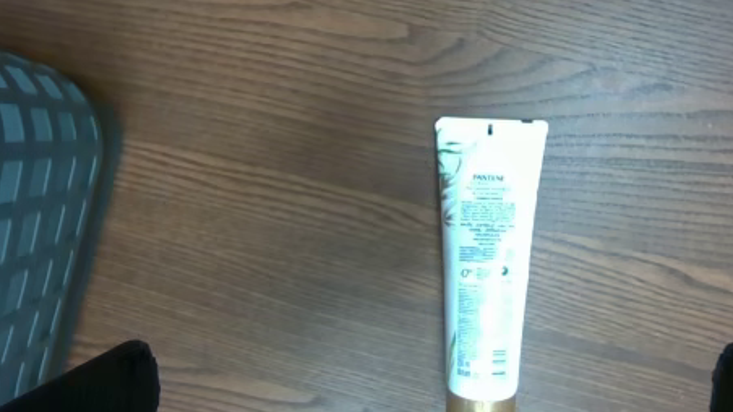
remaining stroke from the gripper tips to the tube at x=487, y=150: 0.27 metres
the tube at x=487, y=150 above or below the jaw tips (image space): above
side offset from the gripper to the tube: 0.04 metres to the right
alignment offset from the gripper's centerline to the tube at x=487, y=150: 0.04 metres to the right; 0.07 metres down
